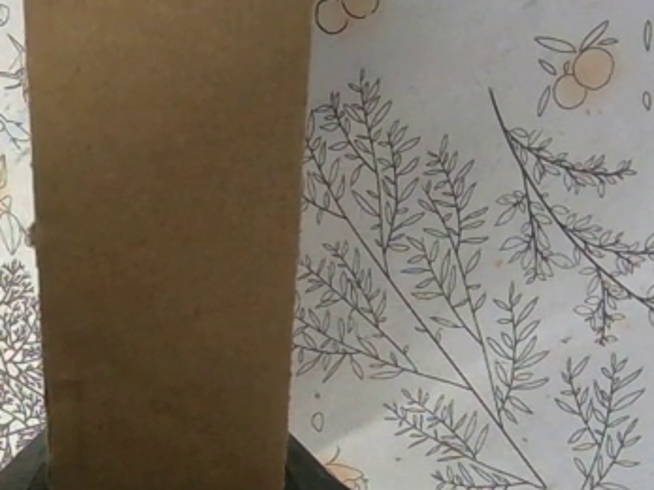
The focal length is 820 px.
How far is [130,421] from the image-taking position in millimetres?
91

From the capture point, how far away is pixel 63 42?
0.081 m

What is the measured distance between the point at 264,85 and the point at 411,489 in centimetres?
18.7

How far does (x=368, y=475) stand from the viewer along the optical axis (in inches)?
9.68

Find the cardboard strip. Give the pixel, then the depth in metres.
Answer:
(170, 245), 0.088 metres

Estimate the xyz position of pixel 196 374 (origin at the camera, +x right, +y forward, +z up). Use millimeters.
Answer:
(-15, 92, -15)

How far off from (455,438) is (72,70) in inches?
7.49

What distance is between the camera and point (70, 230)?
3.35 inches

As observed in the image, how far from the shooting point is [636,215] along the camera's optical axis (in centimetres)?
23.4

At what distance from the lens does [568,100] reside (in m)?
0.226

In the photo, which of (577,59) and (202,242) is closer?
(202,242)

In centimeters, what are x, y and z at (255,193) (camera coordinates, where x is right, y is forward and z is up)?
(-0.8, 8.9, 0.6)

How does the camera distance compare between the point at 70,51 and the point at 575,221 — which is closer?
the point at 70,51

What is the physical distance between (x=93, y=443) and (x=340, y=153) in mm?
144

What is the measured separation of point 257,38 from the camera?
0.282ft

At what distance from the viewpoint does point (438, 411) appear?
0.796 feet

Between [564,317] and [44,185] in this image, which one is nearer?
[44,185]
